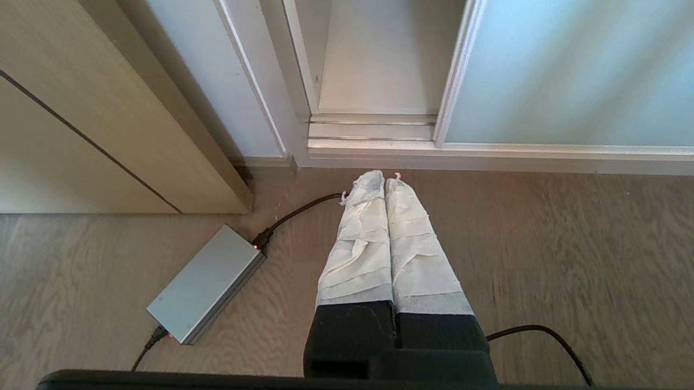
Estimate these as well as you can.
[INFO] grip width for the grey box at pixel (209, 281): 111 millimetres
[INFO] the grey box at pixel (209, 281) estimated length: 214 millimetres
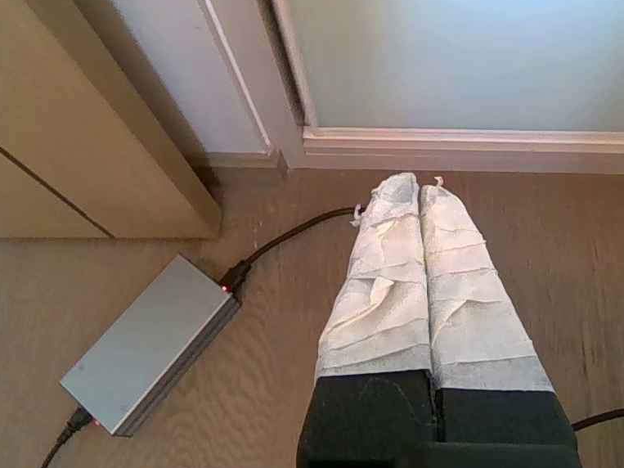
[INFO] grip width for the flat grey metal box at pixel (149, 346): 111 millimetres
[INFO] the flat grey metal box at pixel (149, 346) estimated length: 215 millimetres
